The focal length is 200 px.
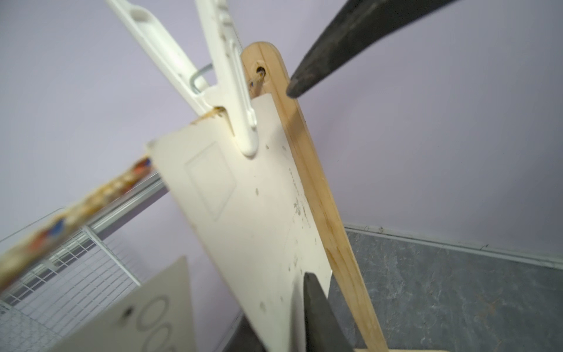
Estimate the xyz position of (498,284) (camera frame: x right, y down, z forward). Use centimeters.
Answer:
(37.9, 18.4, 34.9)

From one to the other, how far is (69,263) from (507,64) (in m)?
0.697

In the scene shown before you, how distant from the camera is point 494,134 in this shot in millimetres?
320

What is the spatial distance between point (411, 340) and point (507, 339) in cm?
12.8

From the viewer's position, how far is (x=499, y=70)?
28.1 centimetres

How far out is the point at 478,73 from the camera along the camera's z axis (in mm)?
294

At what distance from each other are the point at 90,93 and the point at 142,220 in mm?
219

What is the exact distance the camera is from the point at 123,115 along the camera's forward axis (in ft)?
1.170

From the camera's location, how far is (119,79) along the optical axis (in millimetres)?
354

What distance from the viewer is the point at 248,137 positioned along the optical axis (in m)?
0.072

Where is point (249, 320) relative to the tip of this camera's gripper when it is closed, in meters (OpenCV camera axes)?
(-0.010, -0.010, -0.037)

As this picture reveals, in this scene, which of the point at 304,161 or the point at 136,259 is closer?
the point at 304,161

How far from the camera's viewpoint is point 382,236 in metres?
0.524

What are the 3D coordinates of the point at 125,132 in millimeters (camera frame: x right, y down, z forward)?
(-288, -69, 359)

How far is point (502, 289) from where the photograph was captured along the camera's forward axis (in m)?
0.341

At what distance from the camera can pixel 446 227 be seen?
17.49 inches

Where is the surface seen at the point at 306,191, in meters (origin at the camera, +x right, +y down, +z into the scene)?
(0.017, 0.013, 0.150)

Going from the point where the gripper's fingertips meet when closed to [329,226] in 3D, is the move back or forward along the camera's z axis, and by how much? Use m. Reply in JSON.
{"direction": "forward", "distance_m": 0.072}

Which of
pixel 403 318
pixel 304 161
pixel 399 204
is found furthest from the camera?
pixel 399 204

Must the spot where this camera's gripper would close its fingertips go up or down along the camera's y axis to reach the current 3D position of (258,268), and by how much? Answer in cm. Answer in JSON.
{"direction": "up", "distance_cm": 2.0}

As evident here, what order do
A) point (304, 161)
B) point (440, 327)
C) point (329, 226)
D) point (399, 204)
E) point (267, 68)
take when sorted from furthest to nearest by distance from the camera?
point (399, 204) → point (440, 327) → point (329, 226) → point (304, 161) → point (267, 68)

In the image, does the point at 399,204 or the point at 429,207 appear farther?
the point at 399,204

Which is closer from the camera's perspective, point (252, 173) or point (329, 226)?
point (252, 173)

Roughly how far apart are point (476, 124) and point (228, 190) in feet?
1.418

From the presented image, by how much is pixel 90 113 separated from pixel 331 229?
1.367 ft

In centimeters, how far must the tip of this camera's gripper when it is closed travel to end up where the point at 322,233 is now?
8.3

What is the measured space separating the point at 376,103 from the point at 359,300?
1.065 ft
